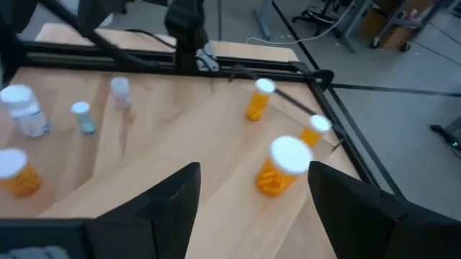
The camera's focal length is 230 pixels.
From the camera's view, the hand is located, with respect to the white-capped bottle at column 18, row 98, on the right.
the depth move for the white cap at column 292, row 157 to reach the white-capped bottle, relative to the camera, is farther
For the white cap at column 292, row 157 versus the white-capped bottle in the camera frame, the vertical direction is down.
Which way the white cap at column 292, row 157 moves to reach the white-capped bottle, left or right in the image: left.
